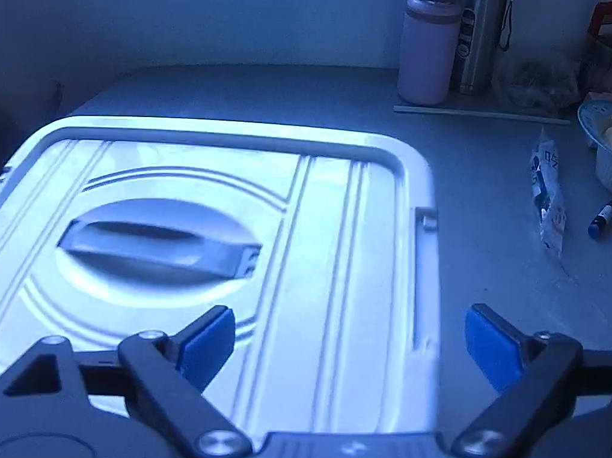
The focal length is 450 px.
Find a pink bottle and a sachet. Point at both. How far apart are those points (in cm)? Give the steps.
Pink bottle: at (428, 44), depth: about 58.8 cm
Sachet: at (551, 194), depth: about 48.4 cm
Offset across the image: about 24.6 cm
Depth offset = 58.8 - 48.4 = 10.4 cm
Distance = sqrt(offset across the image^2 + depth offset^2) = sqrt(24.6^2 + 10.4^2) = 26.7 cm
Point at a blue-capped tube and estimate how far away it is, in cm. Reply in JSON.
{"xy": [602, 219], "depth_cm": 48.1}
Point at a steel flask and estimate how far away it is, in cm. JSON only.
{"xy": [482, 23], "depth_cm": 60.2}
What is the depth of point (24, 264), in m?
0.21
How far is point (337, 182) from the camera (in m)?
0.27
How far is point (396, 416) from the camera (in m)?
0.17
